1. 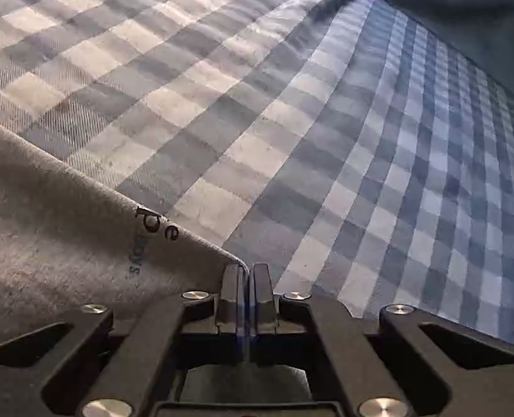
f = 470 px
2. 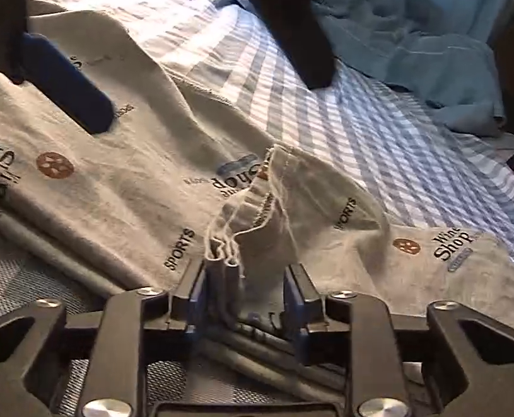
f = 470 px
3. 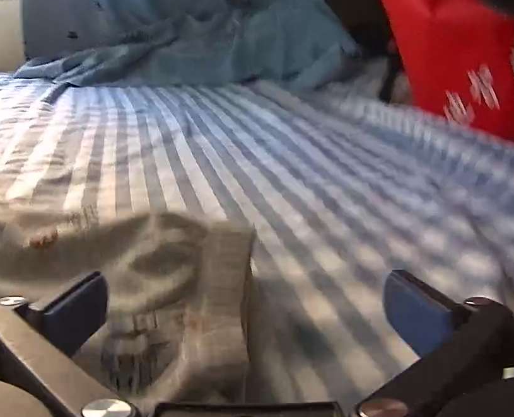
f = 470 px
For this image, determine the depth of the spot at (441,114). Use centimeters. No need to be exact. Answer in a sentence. Looking through the camera, the spot at (441,114) is about 59 centimetres away.
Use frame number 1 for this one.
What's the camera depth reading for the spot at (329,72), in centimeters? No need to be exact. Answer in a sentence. The camera sees the spot at (329,72) at a depth of 38 centimetres.
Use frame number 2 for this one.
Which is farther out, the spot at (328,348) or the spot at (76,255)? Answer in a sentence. Comparing how far the spot at (328,348) and the spot at (76,255) are from the camera, the farther is the spot at (76,255).
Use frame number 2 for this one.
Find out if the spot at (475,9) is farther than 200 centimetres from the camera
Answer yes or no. No.
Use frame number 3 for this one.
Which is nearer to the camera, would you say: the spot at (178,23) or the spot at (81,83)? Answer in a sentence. For the spot at (178,23) versus the spot at (81,83), closer to the camera is the spot at (81,83).
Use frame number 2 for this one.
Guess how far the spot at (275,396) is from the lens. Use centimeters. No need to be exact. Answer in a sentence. From the look of it, the spot at (275,396) is 15 centimetres from the camera.
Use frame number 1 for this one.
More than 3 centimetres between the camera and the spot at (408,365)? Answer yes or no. Yes.
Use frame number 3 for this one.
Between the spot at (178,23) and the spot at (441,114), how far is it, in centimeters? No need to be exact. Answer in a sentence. The segment joining the spot at (441,114) and the spot at (178,23) has a length of 99 centimetres.
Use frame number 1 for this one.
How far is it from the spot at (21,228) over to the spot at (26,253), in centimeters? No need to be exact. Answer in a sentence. The distance of the spot at (21,228) from the spot at (26,253) is about 1 centimetre.
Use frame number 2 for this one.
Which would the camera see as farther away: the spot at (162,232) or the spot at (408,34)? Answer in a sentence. Between the spot at (162,232) and the spot at (408,34), the more distant from the lens is the spot at (408,34).
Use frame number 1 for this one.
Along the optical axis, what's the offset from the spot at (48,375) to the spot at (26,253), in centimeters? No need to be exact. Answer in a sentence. How much farther the spot at (26,253) is than the spot at (48,375) from the camera: 8 centimetres.
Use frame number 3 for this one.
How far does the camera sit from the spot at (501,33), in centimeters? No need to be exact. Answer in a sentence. The spot at (501,33) is at a depth of 45 centimetres.
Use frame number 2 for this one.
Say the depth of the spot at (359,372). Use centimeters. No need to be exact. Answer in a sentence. The camera's distance to the spot at (359,372) comes out to 7 centimetres.
